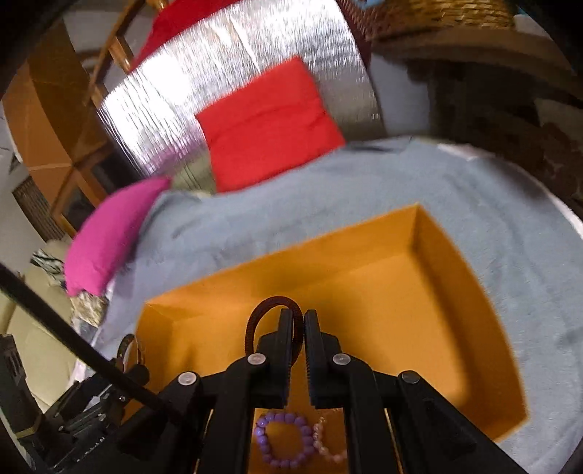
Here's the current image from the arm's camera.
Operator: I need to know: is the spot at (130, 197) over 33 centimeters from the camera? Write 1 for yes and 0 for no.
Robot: 1
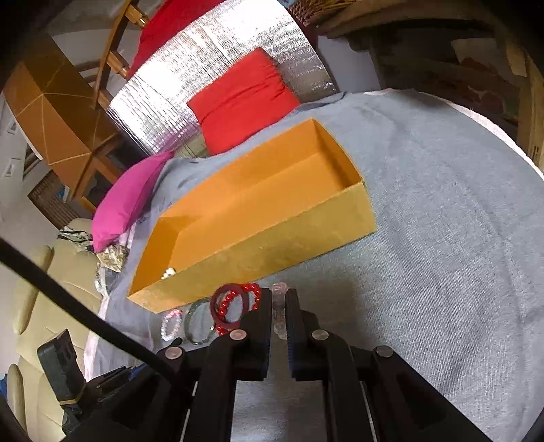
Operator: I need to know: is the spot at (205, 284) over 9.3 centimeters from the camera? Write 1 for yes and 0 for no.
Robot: 1
